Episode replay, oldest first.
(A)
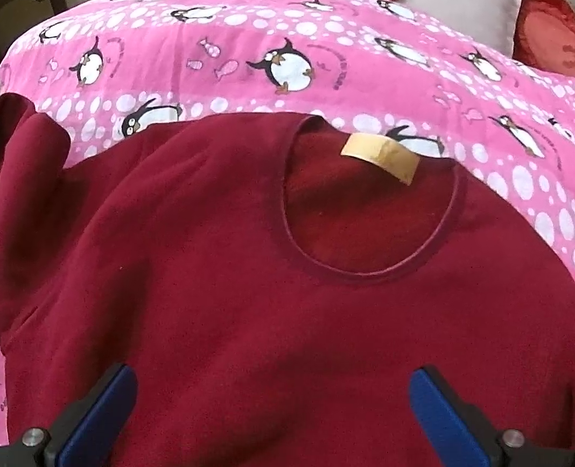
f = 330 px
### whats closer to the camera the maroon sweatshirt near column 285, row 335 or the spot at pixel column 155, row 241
Out of the maroon sweatshirt near column 285, row 335 and the spot at pixel column 155, row 241, closest to the camera is the maroon sweatshirt near column 285, row 335.

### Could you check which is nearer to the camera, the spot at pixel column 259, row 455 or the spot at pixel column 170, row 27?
From the camera's viewpoint, the closer of the spot at pixel column 259, row 455 and the spot at pixel column 170, row 27 is the spot at pixel column 259, row 455.

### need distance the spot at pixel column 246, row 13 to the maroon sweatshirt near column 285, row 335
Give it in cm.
The spot at pixel column 246, row 13 and the maroon sweatshirt near column 285, row 335 sit about 27.2 cm from each other.

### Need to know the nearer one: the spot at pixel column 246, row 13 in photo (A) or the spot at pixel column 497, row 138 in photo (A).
When the spot at pixel column 246, row 13 in photo (A) and the spot at pixel column 497, row 138 in photo (A) are compared by distance to the camera, the closer is the spot at pixel column 497, row 138 in photo (A).

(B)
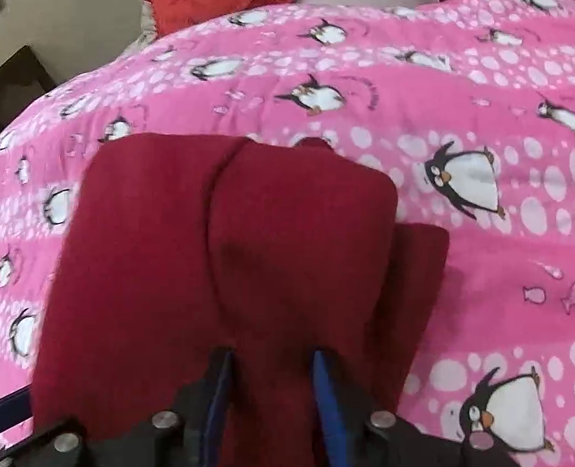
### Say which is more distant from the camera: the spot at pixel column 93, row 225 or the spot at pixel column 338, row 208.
Ranking the spot at pixel column 93, row 225 and the spot at pixel column 338, row 208 by depth, the farther comes out as the spot at pixel column 93, row 225.

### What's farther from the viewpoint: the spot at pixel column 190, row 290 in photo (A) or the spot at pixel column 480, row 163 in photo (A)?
Between the spot at pixel column 480, row 163 in photo (A) and the spot at pixel column 190, row 290 in photo (A), the one that lies farther from the camera is the spot at pixel column 480, row 163 in photo (A).

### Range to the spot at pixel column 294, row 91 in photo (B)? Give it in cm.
The z-distance from the camera to the spot at pixel column 294, row 91 in photo (B) is 22.9 cm.

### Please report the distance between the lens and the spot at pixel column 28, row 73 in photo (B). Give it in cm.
The distance between the lens and the spot at pixel column 28, row 73 in photo (B) is 116.8 cm.

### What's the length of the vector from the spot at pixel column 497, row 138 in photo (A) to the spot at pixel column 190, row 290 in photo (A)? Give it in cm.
The estimated distance from the spot at pixel column 190, row 290 in photo (A) to the spot at pixel column 497, row 138 in photo (A) is 23.1 cm.

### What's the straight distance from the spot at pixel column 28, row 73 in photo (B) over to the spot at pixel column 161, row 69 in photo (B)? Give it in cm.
From the spot at pixel column 28, row 73 in photo (B) to the spot at pixel column 161, row 69 in photo (B) it is 162.5 cm.

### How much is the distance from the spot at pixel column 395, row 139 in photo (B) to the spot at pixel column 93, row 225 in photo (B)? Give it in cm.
The estimated distance from the spot at pixel column 93, row 225 in photo (B) to the spot at pixel column 395, row 139 in photo (B) is 18.6 cm.

